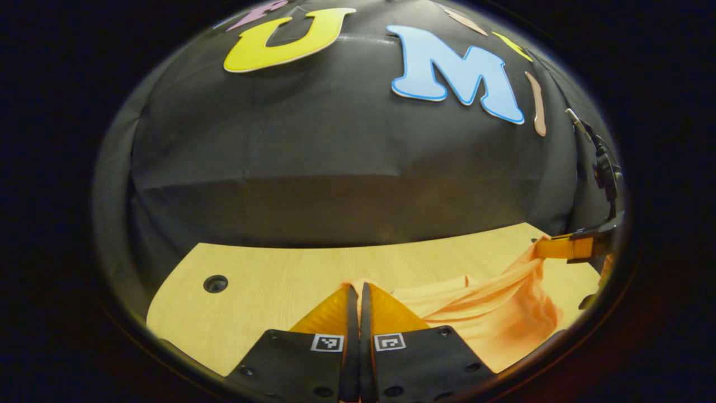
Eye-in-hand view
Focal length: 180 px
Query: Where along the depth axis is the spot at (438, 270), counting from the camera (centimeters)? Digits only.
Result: 31.1
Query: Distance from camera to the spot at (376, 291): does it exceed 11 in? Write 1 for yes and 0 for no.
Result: 0
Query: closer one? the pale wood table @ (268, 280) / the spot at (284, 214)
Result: pale wood table @ (268, 280)
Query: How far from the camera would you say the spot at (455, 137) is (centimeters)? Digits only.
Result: 31.5
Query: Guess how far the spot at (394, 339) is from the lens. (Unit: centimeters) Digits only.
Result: 5.9
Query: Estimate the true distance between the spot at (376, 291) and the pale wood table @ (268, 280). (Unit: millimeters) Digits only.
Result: 241
